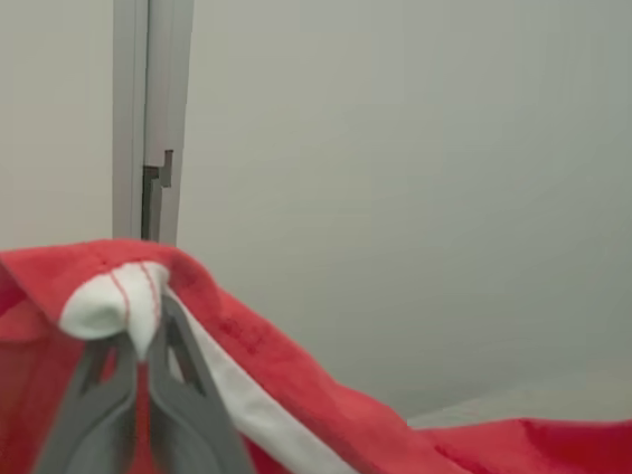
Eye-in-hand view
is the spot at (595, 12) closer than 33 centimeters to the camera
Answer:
No
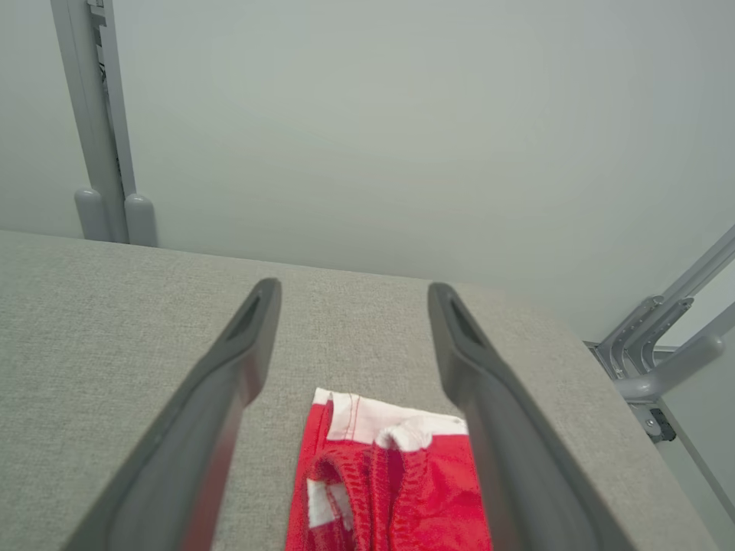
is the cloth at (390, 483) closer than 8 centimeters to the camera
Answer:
No
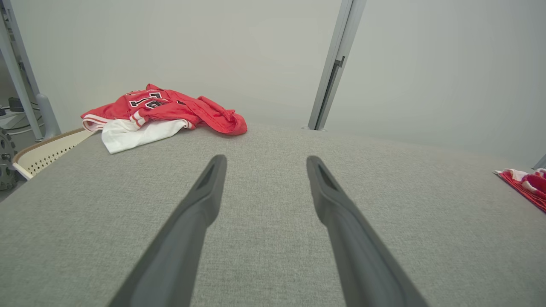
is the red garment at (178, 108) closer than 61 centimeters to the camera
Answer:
Yes
